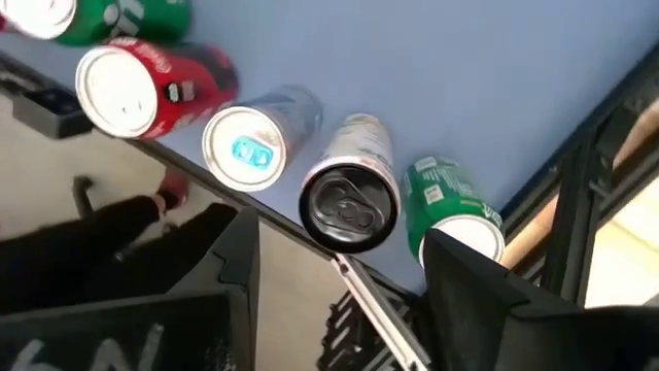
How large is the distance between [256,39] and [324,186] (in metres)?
0.19

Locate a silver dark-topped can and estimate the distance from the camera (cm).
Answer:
(350, 206), 18.2 cm

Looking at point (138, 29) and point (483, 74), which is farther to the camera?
point (483, 74)

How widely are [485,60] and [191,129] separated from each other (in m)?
0.28

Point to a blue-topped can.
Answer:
(252, 149)

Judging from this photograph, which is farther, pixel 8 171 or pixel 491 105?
pixel 8 171

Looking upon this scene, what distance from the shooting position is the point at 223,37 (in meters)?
0.30

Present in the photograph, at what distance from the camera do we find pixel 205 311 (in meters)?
0.04

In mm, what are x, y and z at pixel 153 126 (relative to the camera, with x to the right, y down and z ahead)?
(-118, -40, 217)

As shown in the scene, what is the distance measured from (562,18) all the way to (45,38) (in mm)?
363

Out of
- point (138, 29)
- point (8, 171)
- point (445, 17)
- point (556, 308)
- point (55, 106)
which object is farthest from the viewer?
point (8, 171)

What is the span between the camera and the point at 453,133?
30.4 centimetres

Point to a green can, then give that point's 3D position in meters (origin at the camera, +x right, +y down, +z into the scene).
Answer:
(452, 201), at (0.078, 0.010, 0.219)

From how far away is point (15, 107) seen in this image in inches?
11.63

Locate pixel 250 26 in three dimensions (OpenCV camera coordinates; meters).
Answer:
(-0.073, -0.142, 0.294)

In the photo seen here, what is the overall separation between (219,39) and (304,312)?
1.42 m

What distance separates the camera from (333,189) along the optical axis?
0.591ft

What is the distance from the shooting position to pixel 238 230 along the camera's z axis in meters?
0.09

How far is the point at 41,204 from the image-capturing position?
4.769 feet

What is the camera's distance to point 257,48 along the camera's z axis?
0.30m
